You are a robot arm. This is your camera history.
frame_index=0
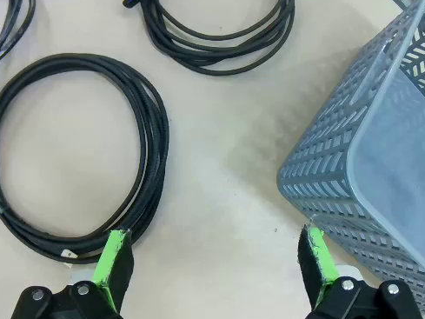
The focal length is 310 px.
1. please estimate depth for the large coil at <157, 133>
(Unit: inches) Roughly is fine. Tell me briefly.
Roughly 10 in.
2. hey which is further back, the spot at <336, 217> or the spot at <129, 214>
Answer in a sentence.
That would be the spot at <129, 214>.
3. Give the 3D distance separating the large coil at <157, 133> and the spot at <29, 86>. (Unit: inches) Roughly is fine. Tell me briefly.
approx 5 in
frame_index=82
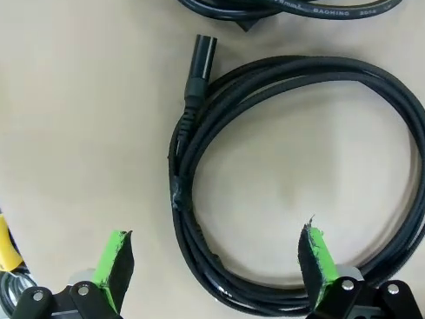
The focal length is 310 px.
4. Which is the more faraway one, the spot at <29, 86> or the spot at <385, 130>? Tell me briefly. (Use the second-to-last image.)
The spot at <385, 130>.
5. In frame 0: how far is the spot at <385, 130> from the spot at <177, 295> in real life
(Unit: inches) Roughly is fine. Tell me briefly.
Somewhere around 10 in.
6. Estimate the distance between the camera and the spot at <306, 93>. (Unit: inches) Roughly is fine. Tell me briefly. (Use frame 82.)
About 6 in.
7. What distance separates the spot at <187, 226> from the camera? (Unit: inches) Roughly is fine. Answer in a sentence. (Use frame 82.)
I'd estimate 7 in.
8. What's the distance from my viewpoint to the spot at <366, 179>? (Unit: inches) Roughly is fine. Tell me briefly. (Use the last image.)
7 in from the camera.
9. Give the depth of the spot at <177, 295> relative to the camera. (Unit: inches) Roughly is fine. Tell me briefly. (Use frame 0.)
10 in from the camera.
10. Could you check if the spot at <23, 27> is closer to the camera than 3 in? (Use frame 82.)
No
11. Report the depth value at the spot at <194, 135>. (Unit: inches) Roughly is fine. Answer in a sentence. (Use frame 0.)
I'd estimate 10 in.
